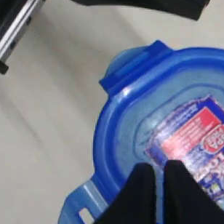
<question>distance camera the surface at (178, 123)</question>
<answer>13.8cm.</answer>
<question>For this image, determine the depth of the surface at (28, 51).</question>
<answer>34.5cm.</answer>
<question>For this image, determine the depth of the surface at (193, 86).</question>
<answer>14.0cm.</answer>
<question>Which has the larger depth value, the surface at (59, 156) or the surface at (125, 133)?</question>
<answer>The surface at (59, 156).</answer>
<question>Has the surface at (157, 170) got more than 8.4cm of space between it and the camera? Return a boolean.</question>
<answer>True</answer>
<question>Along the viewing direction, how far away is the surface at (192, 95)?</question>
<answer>14.0cm.</answer>
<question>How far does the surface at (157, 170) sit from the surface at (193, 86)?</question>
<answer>3.6cm.</answer>
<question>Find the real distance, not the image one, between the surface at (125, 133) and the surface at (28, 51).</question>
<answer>23.1cm.</answer>
